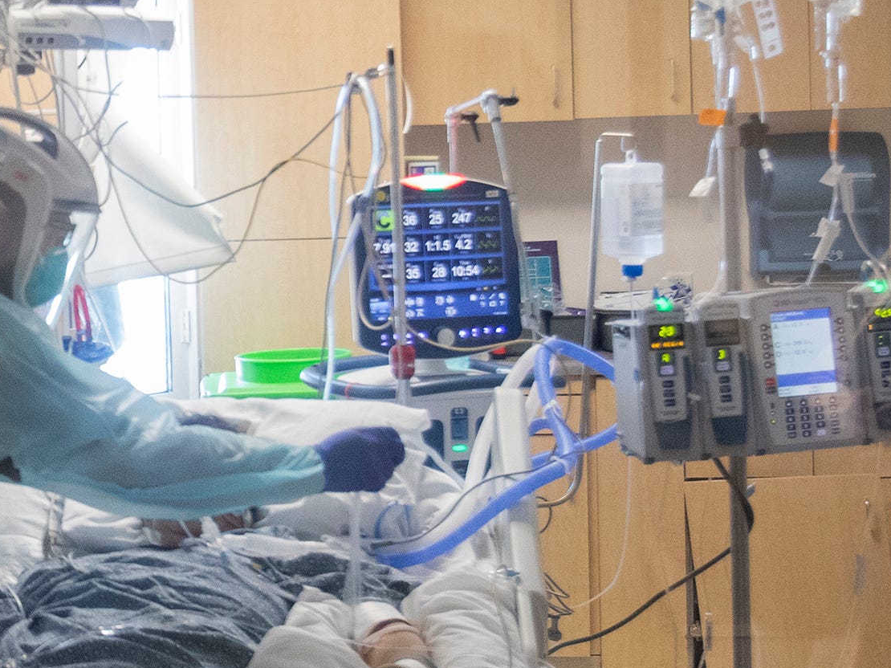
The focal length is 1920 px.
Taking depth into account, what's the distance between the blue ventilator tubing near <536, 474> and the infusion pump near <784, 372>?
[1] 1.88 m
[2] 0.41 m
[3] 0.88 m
2
